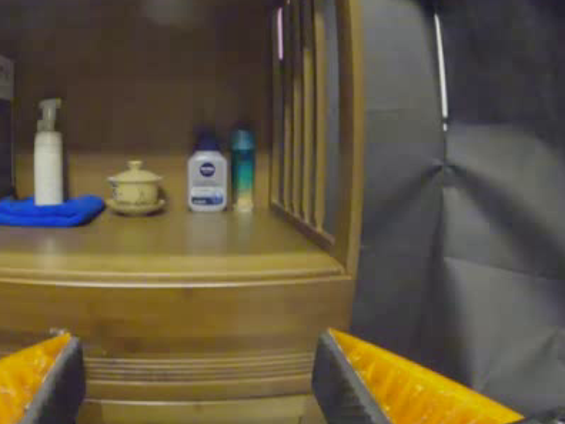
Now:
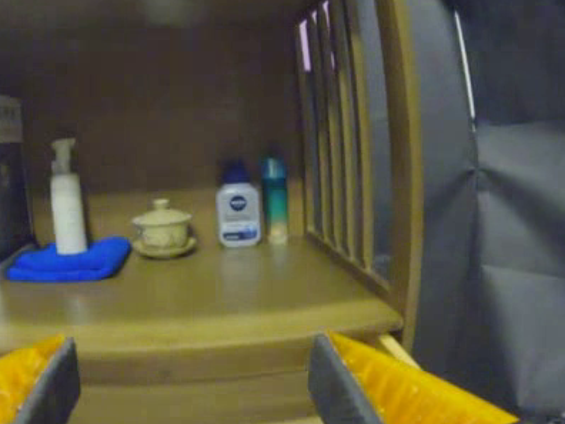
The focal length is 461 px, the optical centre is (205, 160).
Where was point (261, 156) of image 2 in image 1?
[232, 127]
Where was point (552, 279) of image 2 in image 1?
[512, 271]
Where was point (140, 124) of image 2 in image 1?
[122, 93]
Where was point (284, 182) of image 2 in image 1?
[252, 154]
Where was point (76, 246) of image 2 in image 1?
[53, 198]
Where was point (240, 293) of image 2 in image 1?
[205, 254]
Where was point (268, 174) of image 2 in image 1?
[238, 146]
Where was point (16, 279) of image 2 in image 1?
out of view
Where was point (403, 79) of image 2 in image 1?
[351, 45]
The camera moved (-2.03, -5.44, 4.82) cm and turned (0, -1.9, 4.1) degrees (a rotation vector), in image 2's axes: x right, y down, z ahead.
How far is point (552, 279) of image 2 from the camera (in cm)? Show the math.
In image 1: (512, 271)
Lens distortion: too large to triangulate
Depth ≈ 65.3 cm
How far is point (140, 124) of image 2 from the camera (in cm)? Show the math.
In image 1: (122, 93)
Lens distortion: too large to triangulate
Depth ≈ 68.6 cm
